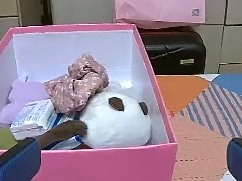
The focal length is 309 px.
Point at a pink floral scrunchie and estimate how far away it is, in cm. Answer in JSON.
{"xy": [78, 83], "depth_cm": 34.2}
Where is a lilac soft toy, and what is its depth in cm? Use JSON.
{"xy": [22, 95], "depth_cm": 42.4}
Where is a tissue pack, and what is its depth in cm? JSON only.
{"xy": [34, 118], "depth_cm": 33.3}
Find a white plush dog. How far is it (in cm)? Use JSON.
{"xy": [117, 118], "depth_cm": 32.1}
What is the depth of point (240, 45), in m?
1.29
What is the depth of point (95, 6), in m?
1.15
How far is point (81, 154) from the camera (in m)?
0.23
